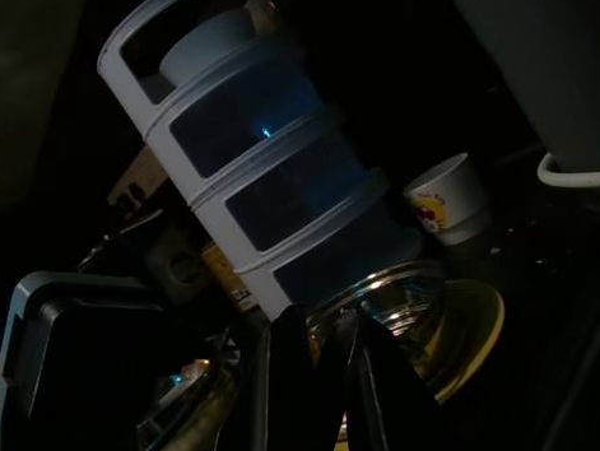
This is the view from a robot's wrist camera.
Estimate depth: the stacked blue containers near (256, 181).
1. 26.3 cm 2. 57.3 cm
2.

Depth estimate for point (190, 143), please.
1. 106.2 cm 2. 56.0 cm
2.

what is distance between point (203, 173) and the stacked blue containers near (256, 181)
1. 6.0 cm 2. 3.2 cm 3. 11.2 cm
1.

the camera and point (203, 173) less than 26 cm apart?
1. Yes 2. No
2.

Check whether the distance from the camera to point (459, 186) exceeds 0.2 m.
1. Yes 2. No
1.

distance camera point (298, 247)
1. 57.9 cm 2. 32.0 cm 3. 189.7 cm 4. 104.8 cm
1.

